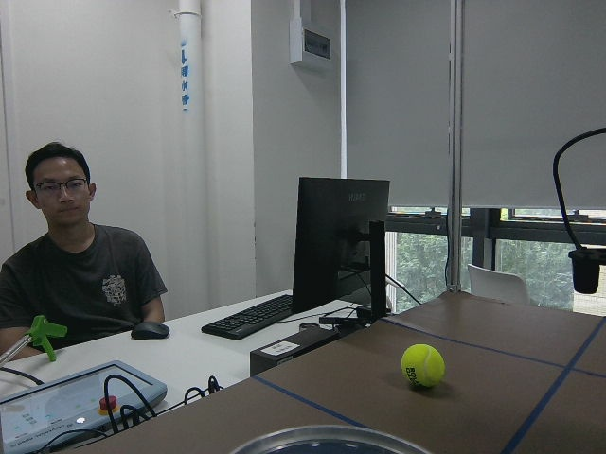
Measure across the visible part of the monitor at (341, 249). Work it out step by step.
Physical size ≈ 31.4 cm
Edges: (339, 298), (344, 178)
Apparent size = √((344 − 339)² + (298 − 178)²) = 120 px
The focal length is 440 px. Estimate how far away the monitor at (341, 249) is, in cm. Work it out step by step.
Depth = focal length × physical size / apparent size = 440 × 31.4 / 120 = 115.1 cm
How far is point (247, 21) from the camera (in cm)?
230.3
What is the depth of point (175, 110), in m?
2.574
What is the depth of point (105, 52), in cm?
228.5
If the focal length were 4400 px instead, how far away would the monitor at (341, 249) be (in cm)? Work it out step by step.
Depth = focal length × physical size / apparent size = 4400 × 31.4 / 120 = 1151.3 cm
